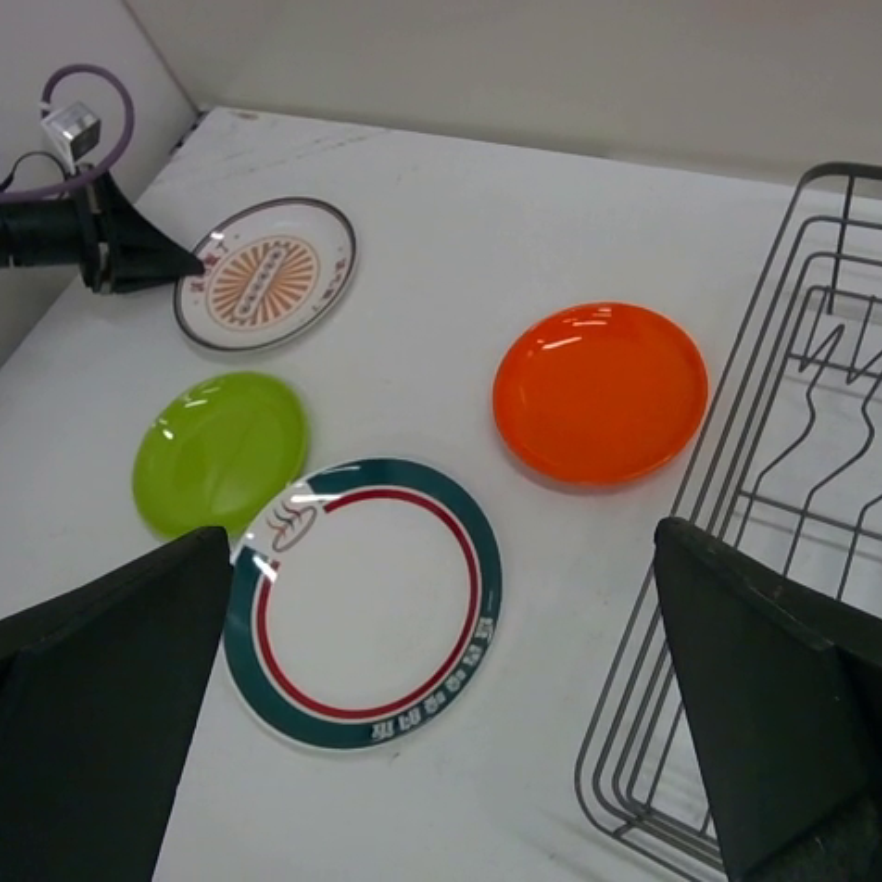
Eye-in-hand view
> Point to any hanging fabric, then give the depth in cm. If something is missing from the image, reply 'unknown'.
unknown
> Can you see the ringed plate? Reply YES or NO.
YES
